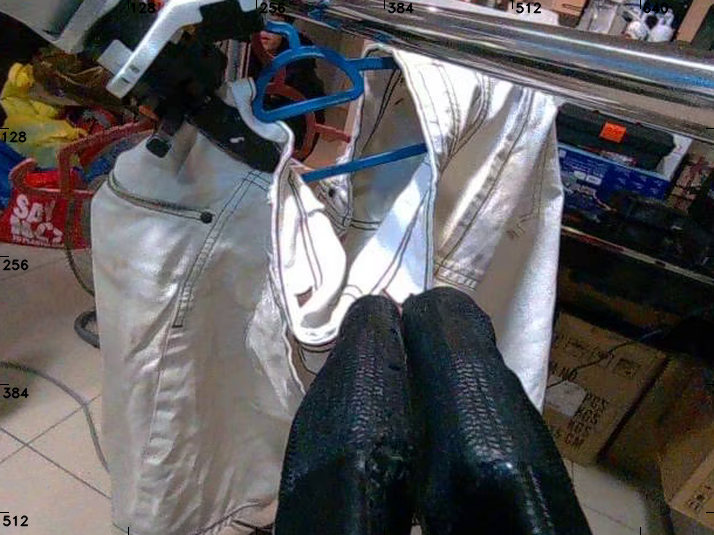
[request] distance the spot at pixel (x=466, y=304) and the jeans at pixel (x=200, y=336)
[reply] approximately 41.0 cm
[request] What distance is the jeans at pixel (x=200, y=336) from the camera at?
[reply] approximately 45.3 cm
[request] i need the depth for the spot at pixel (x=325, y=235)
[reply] approximately 36.8 cm
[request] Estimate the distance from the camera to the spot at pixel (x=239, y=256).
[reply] approximately 42.4 cm
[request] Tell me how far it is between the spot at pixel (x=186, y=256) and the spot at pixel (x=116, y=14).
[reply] approximately 18.8 cm
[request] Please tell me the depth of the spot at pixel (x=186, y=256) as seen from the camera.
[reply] approximately 40.9 cm
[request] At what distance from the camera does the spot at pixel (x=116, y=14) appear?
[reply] approximately 29.9 cm
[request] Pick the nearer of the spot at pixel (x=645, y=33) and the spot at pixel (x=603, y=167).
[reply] the spot at pixel (x=603, y=167)
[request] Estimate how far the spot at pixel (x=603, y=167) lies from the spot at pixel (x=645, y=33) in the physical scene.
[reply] approximately 53.2 cm
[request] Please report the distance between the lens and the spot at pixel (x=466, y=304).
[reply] approximately 8.5 cm
